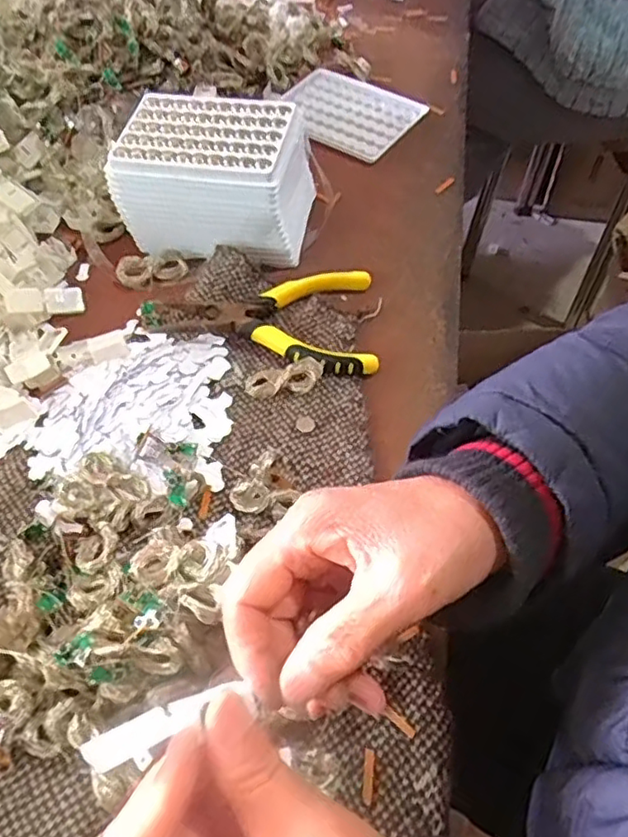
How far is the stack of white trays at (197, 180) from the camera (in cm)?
49.3
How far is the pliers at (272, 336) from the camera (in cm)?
44.7
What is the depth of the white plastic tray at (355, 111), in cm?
59.4
